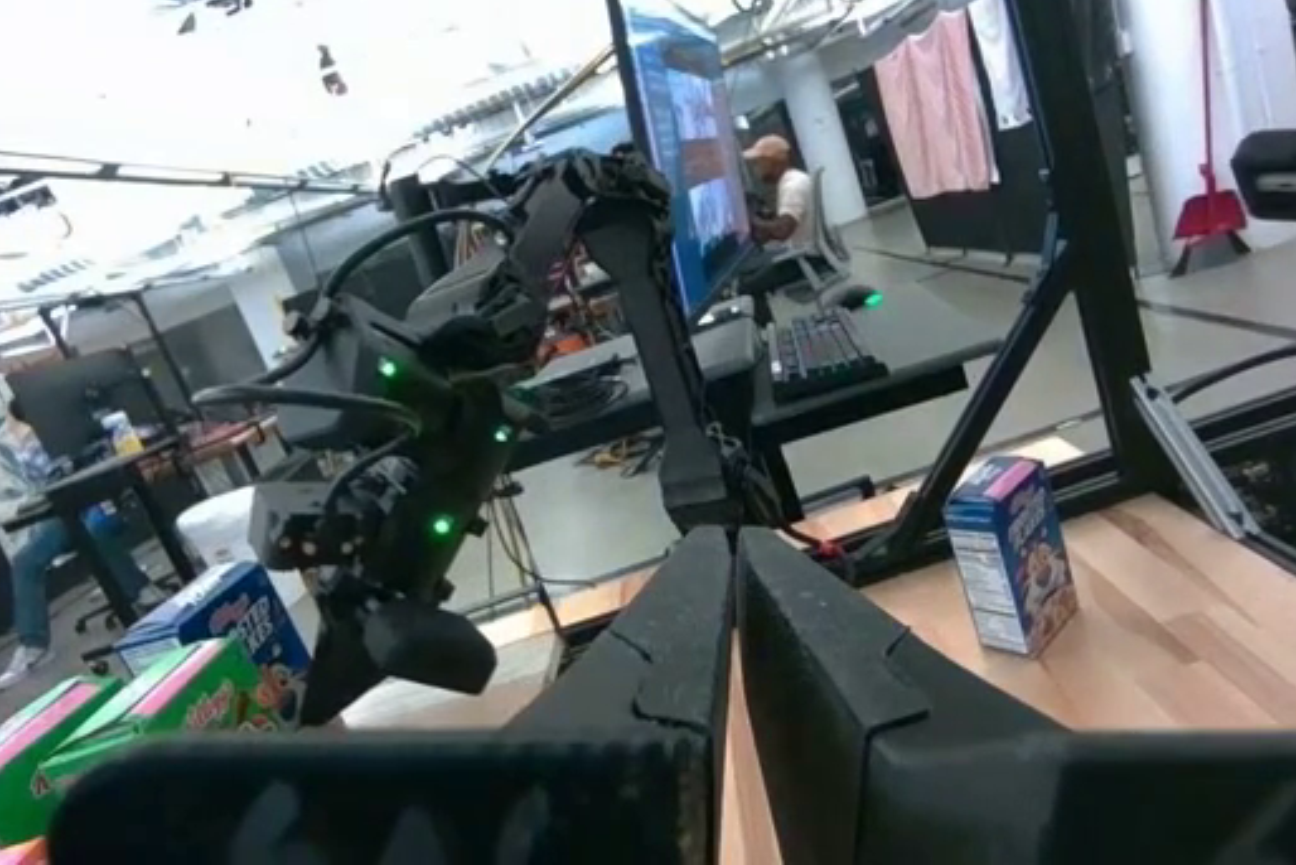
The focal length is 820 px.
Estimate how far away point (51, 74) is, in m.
4.04
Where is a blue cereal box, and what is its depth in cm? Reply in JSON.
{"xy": [1007, 538], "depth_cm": 54.9}
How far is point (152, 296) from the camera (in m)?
5.00
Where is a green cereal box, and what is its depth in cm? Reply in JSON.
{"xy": [192, 692], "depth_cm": 32.4}
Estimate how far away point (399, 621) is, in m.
0.40
